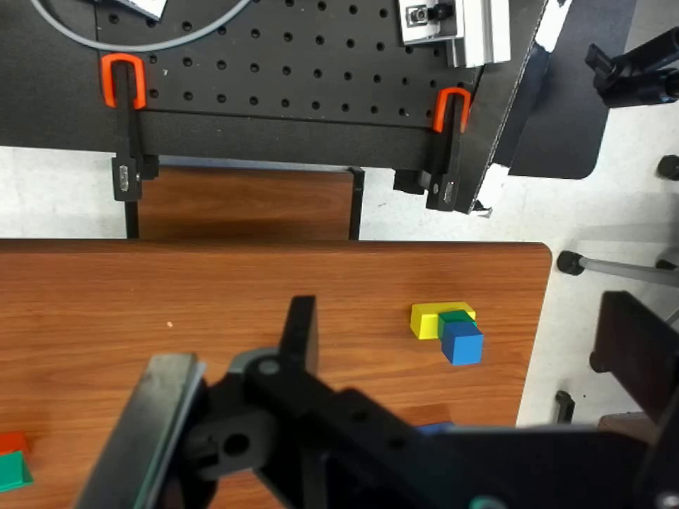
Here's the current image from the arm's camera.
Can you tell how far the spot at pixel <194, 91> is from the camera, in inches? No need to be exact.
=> 17
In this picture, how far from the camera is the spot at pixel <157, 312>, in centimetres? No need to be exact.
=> 50
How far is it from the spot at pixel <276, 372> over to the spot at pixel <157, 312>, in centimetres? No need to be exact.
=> 42
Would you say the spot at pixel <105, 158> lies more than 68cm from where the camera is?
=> yes
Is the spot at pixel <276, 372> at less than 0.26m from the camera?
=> yes
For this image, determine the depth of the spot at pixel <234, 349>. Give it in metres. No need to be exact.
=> 0.53
